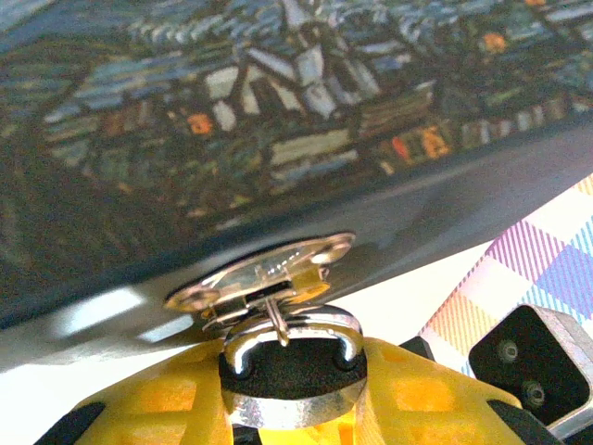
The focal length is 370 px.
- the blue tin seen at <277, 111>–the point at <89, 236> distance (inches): 1.2
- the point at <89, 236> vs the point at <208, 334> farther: point at <208, 334>
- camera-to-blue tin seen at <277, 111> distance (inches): 2.0
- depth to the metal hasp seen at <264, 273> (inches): 2.4
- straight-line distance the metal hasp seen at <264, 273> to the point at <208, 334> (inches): 1.4
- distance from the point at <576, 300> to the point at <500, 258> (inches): 5.1
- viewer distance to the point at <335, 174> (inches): 2.0
